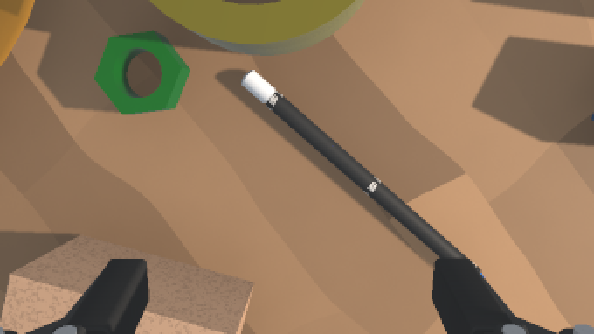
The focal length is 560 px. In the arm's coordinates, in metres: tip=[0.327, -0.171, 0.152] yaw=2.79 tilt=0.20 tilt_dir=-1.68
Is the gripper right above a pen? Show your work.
Pen: at (350, 167)
Spot straight below the gripper: (301, 211)
Gap right in the image ≈ 0.021 m
Gap up in the image ≈ 0.022 m
Image right, in the arm's axes = (cos(yaw), sin(yaw)) = (cos(2.79), sin(2.79)) = (-0.939, 0.344)
Image up, in the arm's axes = (-sin(yaw), cos(yaw)) = (-0.344, -0.939)
Move = gap right × image right + gap up × image up = 0.021 × (-0.939, 0.344) + 0.022 × (-0.344, -0.939) = (-0.027, -0.013) m
Goal = tip + move = (0.327, -0.171) + (-0.027, -0.013) = (0.300, -0.184) m
Length of the move = √((-0.027)² + (-0.013)²) = 0.030 m
Lined up (within 0.02 m)? 0.030 ≥ 0.02, so no
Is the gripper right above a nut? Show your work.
Nut: at (119, 65)
Spot straight below the gripper: (301, 211)
Gap right in the image ≈ -0.077 m
Gap up in the image ≈ 0.064 m
Image right, in the arm's axes = (cos(yaw), sin(yaw)) = (cos(2.79), sin(2.79)) = (-0.939, 0.344)
Image up, in the arm's axes = (-sin(yaw), cos(yaw)) = (-0.344, -0.939)
Move = gap right × image right + gap up × image up = -0.077 × (-0.939, 0.344) + 0.064 × (-0.344, -0.939) = (0.050, -0.087) m
Goal = tip + move = (0.327, -0.171) + (0.050, -0.087) = (0.377, -0.258) m
Length of the move = √(0.050² + (-0.087)²) = 0.100 m
Lined up (within 0.02 m)? 0.100 ≥ 0.02, so no
